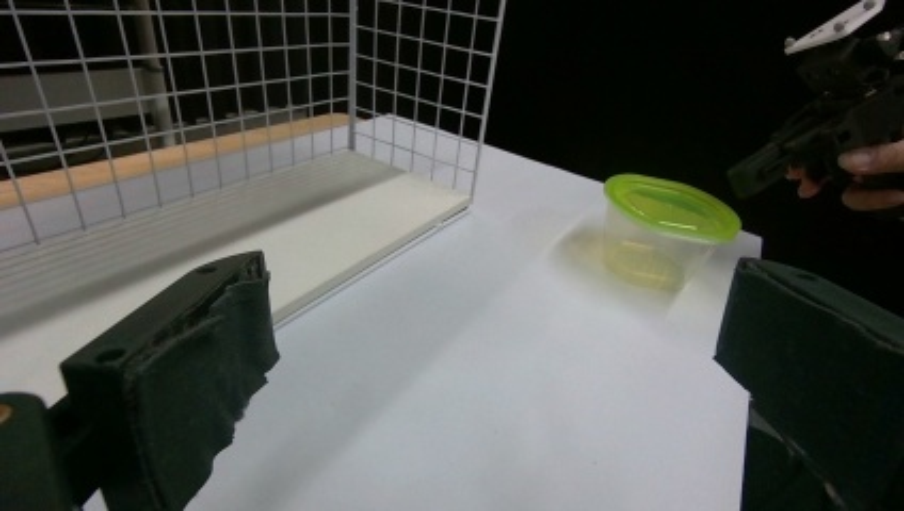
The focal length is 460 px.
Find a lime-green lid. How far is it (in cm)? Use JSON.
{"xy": [676, 209], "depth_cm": 36.2}
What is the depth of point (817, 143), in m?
0.344
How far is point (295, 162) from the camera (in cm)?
47.5
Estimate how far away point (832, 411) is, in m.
0.067
